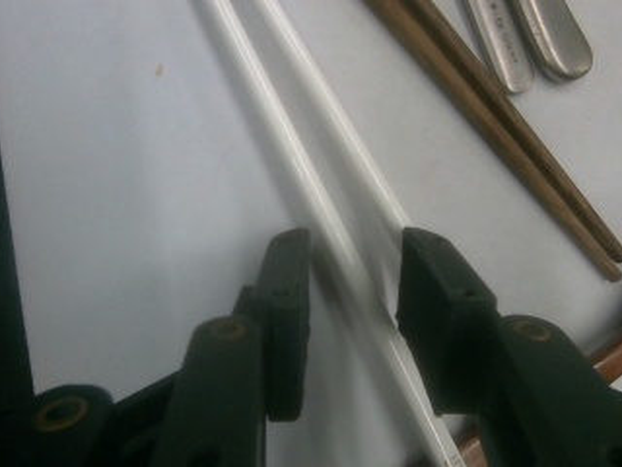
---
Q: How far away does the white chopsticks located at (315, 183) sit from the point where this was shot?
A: That's 0.115 m.
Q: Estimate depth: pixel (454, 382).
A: 0.067 m, roughly.
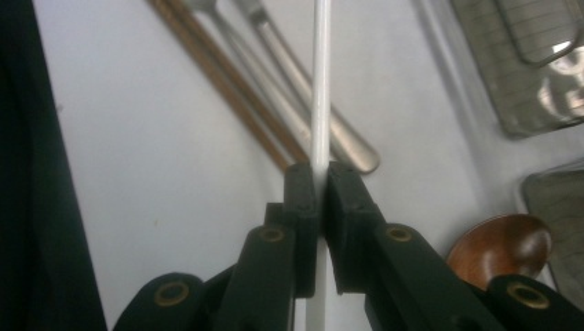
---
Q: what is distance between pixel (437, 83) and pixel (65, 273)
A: roughly 0.261 m
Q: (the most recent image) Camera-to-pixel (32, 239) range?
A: It's about 0.193 m away.
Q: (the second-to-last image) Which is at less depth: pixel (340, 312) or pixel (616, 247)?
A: Pixel (340, 312).
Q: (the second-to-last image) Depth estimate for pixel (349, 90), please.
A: Approximately 0.118 m.
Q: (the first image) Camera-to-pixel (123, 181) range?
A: I'd estimate 0.105 m.
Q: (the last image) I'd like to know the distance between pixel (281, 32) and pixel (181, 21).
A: About 0.059 m, straight-line.
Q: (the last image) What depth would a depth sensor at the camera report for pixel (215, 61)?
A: Depth: 0.174 m.
